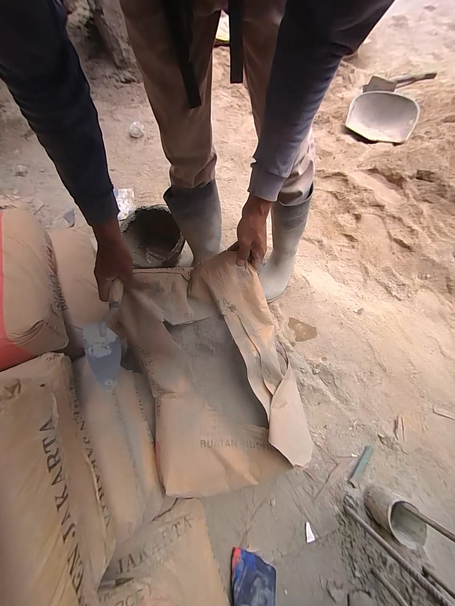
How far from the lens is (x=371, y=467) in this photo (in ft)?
2.270

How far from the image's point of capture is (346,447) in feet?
2.364

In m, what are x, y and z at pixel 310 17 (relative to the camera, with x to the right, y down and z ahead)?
(0.099, -0.341, 0.271)

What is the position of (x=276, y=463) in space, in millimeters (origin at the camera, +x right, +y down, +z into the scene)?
(116, 386, 543)

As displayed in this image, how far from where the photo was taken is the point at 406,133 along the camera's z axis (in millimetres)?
1419

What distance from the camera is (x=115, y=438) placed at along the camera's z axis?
1.601 ft

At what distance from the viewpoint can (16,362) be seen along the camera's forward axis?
0.418 metres

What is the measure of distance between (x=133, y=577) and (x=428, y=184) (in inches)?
71.83

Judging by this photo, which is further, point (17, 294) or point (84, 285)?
point (84, 285)

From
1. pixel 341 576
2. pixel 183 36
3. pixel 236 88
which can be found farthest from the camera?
pixel 236 88

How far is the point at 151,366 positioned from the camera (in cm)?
62.3

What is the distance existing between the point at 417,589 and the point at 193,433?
25.86 inches

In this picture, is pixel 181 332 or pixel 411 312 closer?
pixel 181 332

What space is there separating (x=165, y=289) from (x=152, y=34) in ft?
1.528

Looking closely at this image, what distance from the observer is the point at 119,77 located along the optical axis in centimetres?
140.9

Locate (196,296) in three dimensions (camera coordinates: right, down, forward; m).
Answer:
(-0.078, -0.016, 0.567)

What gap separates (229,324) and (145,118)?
1570 millimetres

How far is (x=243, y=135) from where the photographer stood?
135.1 centimetres

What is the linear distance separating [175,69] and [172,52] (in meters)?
0.022

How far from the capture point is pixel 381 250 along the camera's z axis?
41.38 inches

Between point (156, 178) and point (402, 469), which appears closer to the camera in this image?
point (402, 469)

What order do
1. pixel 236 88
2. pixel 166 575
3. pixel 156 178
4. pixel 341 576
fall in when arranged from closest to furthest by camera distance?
pixel 166 575
pixel 341 576
pixel 156 178
pixel 236 88

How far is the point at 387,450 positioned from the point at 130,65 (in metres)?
2.310
